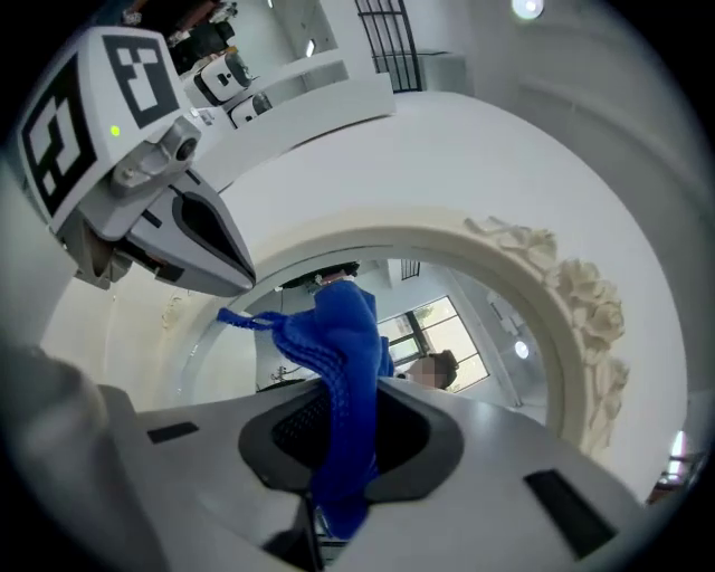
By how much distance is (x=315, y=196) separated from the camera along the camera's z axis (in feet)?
0.927

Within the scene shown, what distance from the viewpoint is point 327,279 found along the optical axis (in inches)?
96.85

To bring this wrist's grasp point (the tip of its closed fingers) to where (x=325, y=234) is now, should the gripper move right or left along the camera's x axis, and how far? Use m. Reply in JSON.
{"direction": "left", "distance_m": 0.037}

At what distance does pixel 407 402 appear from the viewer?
0.209 ft

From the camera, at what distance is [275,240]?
0.239 m

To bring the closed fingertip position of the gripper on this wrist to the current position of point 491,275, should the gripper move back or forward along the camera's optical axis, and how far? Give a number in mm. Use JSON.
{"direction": "forward", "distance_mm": 58}

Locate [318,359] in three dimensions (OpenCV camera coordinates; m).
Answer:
(-0.022, 0.039, 0.090)

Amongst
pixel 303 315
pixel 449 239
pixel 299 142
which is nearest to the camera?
pixel 303 315

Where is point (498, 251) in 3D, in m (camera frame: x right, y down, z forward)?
(0.146, -0.040, 0.144)

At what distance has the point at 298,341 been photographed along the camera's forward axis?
9.6 cm

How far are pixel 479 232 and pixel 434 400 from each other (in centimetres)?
17.5

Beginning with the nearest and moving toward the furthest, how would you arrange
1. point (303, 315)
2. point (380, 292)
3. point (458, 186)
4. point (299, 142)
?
point (303, 315)
point (458, 186)
point (299, 142)
point (380, 292)

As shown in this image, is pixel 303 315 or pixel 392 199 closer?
pixel 303 315

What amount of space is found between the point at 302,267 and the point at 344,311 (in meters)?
0.192

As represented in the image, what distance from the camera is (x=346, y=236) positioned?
0.713 ft

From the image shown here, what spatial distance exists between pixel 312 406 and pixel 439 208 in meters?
0.234

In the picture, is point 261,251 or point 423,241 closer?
point 423,241

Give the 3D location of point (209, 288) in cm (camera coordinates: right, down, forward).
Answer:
(-10.9, -0.1, 10.0)

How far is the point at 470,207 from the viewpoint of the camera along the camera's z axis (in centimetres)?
17.9

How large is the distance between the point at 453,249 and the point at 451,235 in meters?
0.019

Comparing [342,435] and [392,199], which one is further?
[392,199]

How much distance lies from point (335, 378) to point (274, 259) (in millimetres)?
214

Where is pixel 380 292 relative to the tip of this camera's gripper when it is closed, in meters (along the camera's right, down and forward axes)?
(0.829, 0.027, 6.188)

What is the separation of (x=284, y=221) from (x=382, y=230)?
6.92 inches

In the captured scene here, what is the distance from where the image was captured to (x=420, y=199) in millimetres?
207

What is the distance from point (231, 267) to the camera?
0.358 feet

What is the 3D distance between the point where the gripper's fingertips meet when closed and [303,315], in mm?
46
